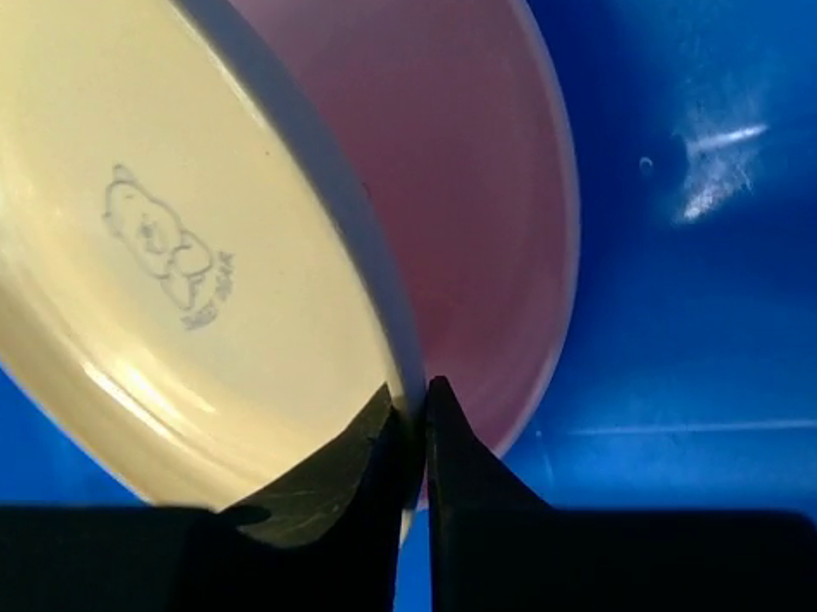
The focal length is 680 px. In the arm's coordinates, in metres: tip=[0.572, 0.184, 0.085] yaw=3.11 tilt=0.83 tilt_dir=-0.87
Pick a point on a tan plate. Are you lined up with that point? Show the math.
Tan plate: at (121, 190)
Spot straight below the gripper: (536, 327)
Gap right in the picture ~ -0.080 m
Gap up in the picture ~ 0.039 m
Picture right, in the arm's axes = (cos(yaw), sin(yaw)) = (cos(3.11), sin(3.11)) = (-1.000, 0.032)
Picture up, in the arm's axes = (-sin(yaw), cos(yaw)) = (-0.032, -1.000)
Move = gap right * picture right + gap up * picture up = -0.080 * (-1.000, 0.032) + 0.039 * (-0.032, -1.000) = (0.079, -0.042) m
Target = tip + move = (0.572, 0.184) + (0.079, -0.042) = (0.651, 0.142) m
Distance to move = sqrt(0.079**2 + (-0.042)**2) = 0.089 m
Lined up (within 0.02 m)? 0.089 >= 0.02, so no
